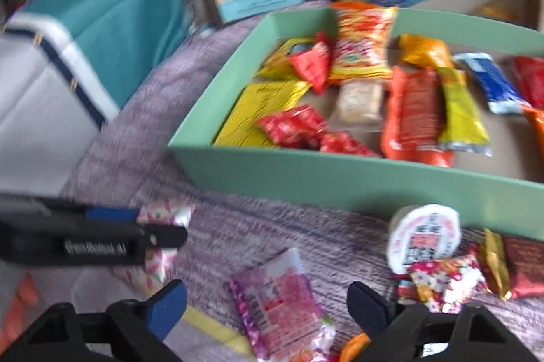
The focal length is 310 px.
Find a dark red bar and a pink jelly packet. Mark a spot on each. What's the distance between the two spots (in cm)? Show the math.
Dark red bar: at (526, 269), depth ≈ 13.8 cm
Pink jelly packet: at (282, 309), depth ≈ 17.9 cm
Offset across the image ≈ 15.6 cm
Depth offset = 17.9 − 13.8 = 4.1 cm
Distance = √(offset across the image² + depth offset²) = √(15.6² + 4.1²) = 16.1 cm
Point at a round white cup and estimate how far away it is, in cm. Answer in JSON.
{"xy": [423, 236], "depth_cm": 15.9}
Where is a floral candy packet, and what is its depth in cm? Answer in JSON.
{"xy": [443, 277], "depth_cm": 15.3}
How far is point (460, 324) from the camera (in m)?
0.068
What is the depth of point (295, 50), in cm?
31.0
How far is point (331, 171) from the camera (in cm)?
17.9
